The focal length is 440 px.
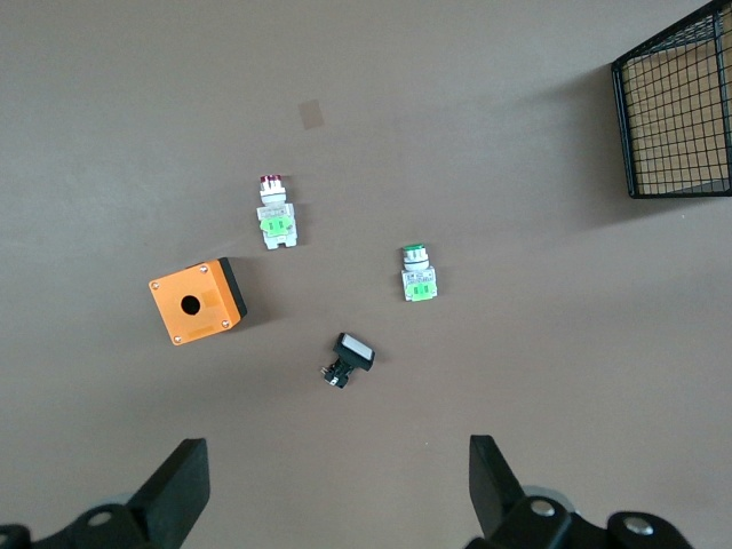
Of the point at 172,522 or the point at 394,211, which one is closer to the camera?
the point at 172,522

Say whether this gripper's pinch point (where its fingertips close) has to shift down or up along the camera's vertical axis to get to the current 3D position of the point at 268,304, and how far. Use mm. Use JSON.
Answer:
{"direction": "up", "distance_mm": 31}

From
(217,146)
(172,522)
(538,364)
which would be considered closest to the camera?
(172,522)

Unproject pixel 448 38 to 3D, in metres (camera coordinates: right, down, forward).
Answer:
(0.089, -0.272, 0.497)

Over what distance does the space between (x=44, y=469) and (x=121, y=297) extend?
270mm

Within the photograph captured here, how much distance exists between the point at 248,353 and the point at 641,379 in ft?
1.649

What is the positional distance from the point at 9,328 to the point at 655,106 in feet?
2.713

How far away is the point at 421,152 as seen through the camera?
1.702ft

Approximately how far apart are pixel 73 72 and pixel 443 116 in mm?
429

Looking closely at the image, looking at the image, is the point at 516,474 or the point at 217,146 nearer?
the point at 217,146

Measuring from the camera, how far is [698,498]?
0.592 metres

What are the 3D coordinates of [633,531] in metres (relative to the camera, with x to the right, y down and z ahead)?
(0.056, 0.054, 0.094)

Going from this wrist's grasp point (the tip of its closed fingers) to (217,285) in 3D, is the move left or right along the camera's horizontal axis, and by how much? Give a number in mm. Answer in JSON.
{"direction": "left", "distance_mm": 156}

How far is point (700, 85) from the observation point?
0.490 meters

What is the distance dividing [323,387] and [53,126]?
449 millimetres

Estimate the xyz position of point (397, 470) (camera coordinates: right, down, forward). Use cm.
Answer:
(3.7, 25.5, 58.9)

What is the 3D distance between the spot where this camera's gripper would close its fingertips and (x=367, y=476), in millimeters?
472

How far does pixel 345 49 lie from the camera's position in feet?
1.640

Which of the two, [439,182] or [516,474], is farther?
[516,474]

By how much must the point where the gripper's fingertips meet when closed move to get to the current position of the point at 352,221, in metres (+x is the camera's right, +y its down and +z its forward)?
(-0.010, -0.132, 0.369)

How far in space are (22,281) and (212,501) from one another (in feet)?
1.230

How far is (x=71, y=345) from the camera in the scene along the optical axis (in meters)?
0.562

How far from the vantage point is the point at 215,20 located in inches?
19.50

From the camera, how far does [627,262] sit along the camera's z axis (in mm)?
539

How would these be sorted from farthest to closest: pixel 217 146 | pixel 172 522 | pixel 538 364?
1. pixel 538 364
2. pixel 217 146
3. pixel 172 522

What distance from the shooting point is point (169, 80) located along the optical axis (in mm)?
507

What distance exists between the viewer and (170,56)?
0.502m
